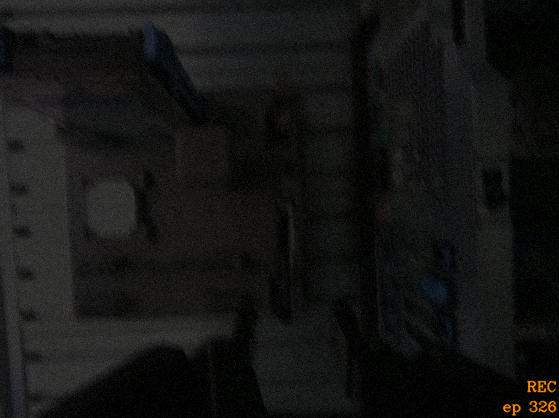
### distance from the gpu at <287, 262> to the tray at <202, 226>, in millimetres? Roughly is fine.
Around 109 mm, point to point.

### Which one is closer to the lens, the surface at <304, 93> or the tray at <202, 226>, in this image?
It looks like the surface at <304, 93> is nearer.

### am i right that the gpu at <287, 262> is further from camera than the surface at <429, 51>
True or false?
True

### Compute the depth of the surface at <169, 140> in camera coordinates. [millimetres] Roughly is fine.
Roughly 315 mm.

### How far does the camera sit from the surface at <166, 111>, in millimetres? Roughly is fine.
It's roughly 227 mm from the lens.

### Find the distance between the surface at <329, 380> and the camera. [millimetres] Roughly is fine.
It's about 332 mm away.

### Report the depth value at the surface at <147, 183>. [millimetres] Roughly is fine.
311 mm.

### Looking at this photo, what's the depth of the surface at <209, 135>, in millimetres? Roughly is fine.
It's 177 mm away.

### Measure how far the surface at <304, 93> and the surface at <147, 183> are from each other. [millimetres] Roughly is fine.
Straight line: 179 mm.

